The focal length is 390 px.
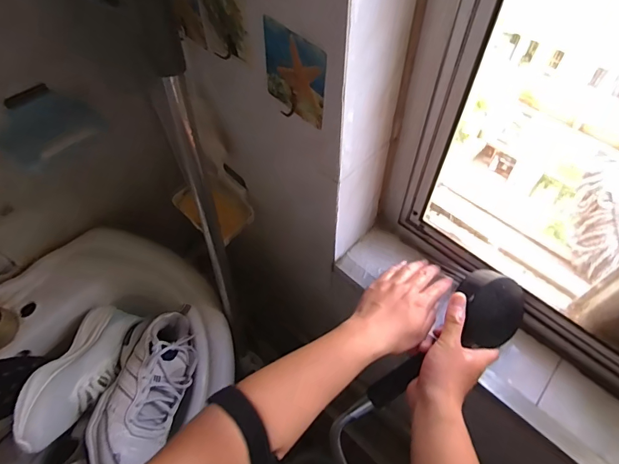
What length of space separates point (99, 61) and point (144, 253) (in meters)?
0.348

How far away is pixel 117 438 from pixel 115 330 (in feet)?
0.651

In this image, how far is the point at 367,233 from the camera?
59.6cm

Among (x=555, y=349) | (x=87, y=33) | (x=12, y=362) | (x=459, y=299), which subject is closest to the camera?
(x=459, y=299)

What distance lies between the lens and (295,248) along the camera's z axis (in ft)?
2.225

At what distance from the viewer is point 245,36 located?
1.254ft

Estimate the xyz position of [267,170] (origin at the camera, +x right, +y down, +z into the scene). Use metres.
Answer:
(-0.065, -0.098, 0.619)

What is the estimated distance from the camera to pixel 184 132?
18.52 inches

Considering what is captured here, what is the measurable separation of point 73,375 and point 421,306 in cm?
53.1

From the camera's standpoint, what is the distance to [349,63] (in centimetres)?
31.2

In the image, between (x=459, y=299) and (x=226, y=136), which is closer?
(x=459, y=299)

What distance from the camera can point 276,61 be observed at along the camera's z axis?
1.215ft

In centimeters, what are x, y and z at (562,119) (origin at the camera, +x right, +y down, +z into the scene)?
(53.5, -24.0, 80.0)

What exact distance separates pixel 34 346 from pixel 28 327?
0.119 feet

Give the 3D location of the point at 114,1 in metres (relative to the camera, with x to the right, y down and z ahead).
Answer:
(-0.262, -0.312, 0.527)

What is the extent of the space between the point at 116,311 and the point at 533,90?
939mm

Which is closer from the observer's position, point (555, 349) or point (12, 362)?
point (555, 349)

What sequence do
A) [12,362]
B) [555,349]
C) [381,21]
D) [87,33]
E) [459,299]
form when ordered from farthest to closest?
[12,362] > [87,33] > [555,349] > [459,299] > [381,21]

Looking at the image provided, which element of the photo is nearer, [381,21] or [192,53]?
[381,21]

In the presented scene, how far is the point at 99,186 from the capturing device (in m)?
0.713

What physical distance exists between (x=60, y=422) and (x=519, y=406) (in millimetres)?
619

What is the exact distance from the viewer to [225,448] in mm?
322

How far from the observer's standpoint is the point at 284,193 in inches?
25.19
